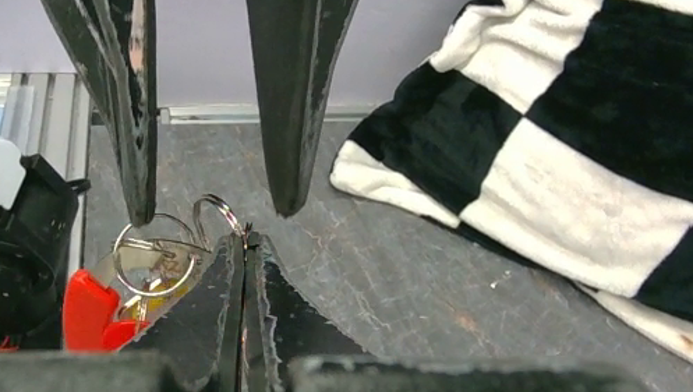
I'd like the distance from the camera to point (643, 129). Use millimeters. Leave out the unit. 522
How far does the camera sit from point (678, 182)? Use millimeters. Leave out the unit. 528
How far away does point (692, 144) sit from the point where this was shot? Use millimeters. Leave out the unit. 516
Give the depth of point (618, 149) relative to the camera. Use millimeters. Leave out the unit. 532
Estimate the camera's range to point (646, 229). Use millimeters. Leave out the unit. 550
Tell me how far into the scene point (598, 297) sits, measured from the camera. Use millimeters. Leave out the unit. 605
